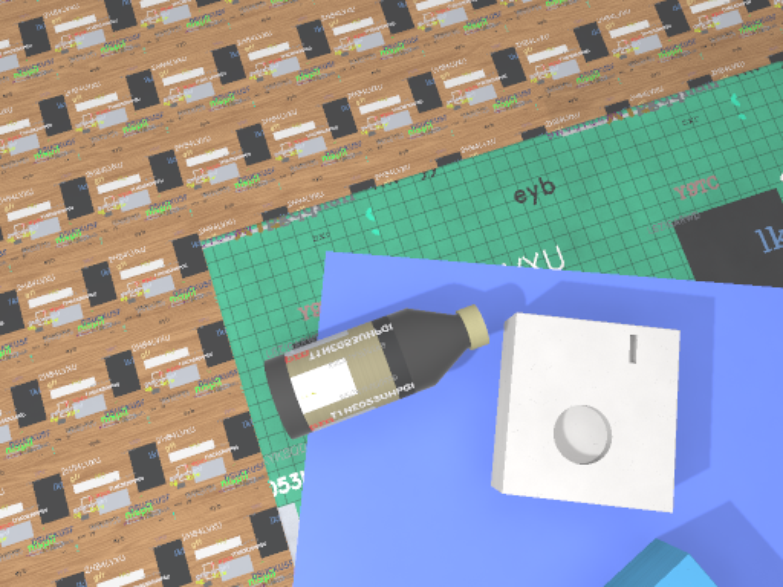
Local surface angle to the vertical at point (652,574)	0 degrees
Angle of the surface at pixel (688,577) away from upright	90 degrees
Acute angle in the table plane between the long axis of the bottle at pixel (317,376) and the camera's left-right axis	21 degrees
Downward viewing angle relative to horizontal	80 degrees
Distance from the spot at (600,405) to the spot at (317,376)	7.4 inches
